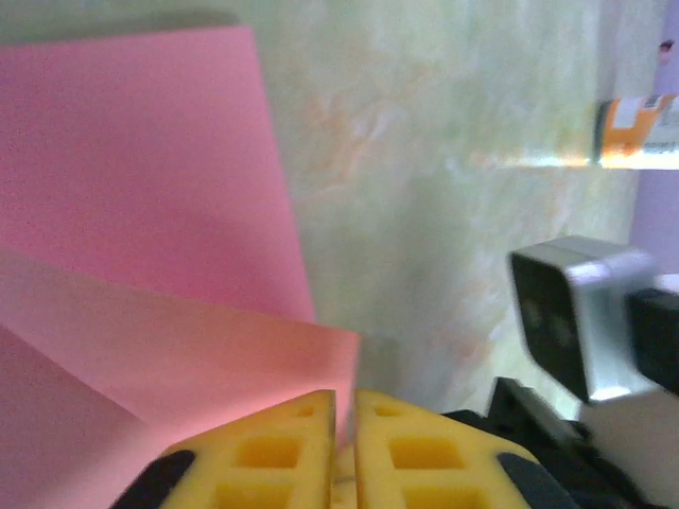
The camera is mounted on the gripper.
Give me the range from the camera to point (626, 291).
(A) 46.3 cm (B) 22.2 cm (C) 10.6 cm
C
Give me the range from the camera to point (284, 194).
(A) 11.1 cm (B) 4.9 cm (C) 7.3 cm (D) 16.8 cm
A
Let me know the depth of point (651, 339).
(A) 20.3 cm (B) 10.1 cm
B
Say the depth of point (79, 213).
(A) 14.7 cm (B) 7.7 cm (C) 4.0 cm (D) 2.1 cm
B
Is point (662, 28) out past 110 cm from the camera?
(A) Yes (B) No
B
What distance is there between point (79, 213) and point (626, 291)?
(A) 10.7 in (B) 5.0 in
B
